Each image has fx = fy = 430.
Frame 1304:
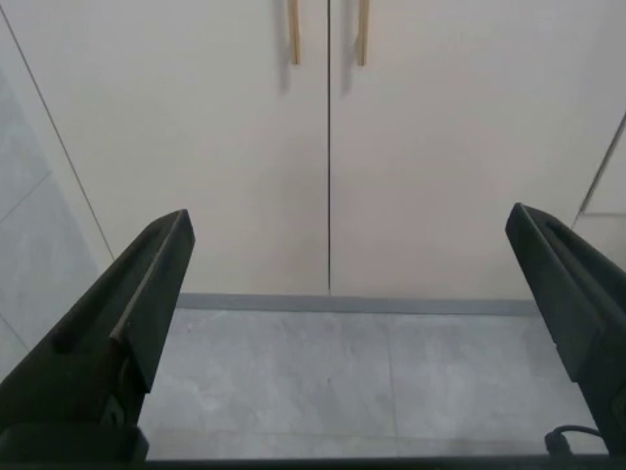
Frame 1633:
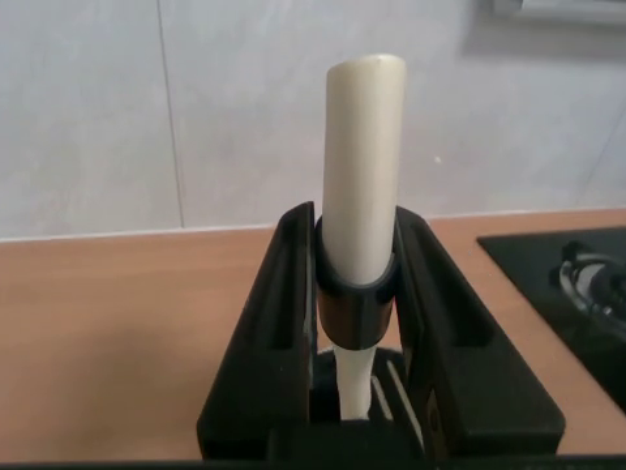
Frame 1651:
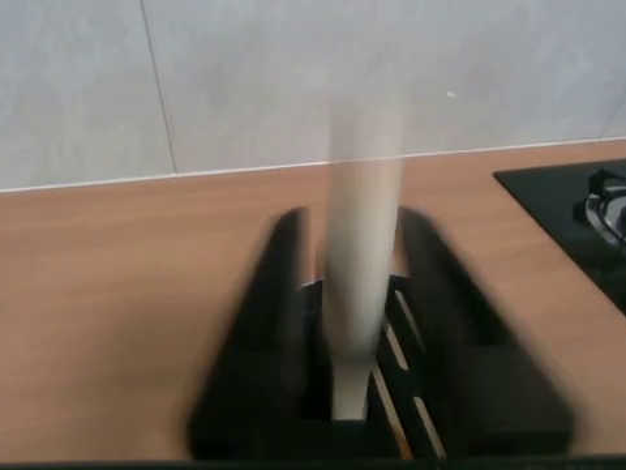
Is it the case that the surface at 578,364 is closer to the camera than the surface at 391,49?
Yes
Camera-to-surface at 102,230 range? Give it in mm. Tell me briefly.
Depth: 569 mm.
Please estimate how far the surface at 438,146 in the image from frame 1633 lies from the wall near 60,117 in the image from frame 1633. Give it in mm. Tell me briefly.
Estimated: 553 mm.
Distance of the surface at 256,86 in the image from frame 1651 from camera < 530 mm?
No
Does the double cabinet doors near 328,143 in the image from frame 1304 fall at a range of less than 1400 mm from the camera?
Yes
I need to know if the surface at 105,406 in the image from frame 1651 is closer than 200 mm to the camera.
No
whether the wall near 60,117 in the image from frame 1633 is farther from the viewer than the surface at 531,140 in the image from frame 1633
No
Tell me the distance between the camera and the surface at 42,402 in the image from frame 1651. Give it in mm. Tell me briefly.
Maybe 382 mm.
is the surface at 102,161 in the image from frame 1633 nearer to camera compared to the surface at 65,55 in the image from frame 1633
No
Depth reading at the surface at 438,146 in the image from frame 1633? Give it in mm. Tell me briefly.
About 682 mm from the camera.
